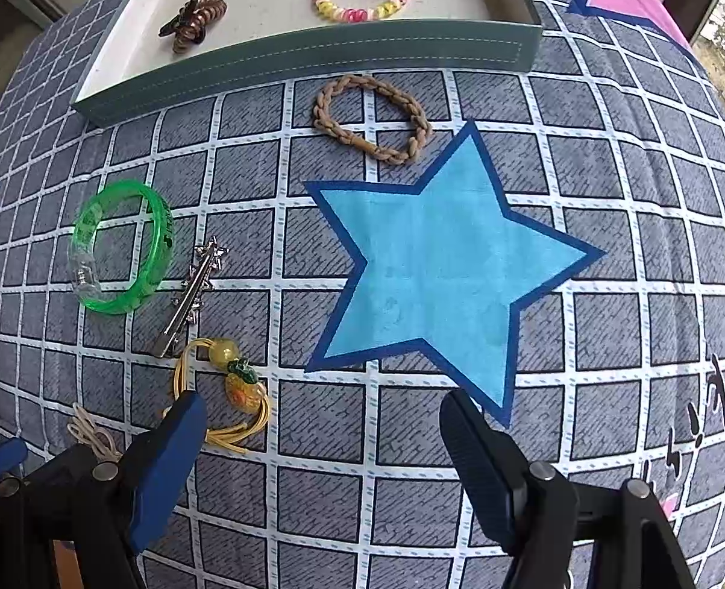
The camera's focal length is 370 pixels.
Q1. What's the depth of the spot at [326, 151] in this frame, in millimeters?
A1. 171 mm

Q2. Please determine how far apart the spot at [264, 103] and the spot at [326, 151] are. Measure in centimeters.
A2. 5.1 cm

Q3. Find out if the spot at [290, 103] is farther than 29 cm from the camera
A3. No

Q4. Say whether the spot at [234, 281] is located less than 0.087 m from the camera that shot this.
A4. No

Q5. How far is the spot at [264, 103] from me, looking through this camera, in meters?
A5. 0.180 m

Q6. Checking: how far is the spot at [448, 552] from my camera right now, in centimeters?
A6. 13.2 cm

